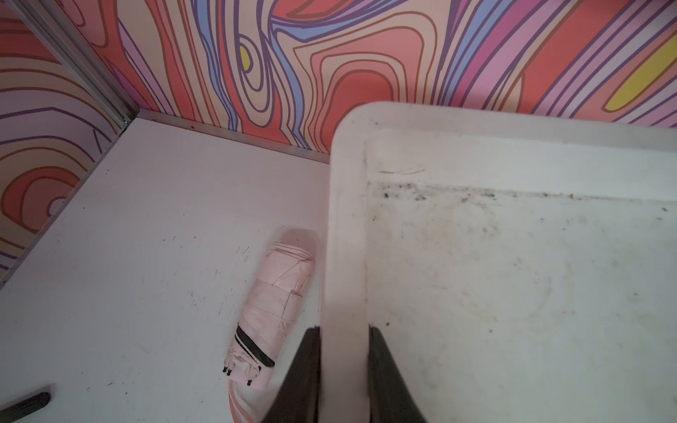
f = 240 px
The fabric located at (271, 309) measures 64 mm across.
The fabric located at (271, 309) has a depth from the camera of 283 mm.
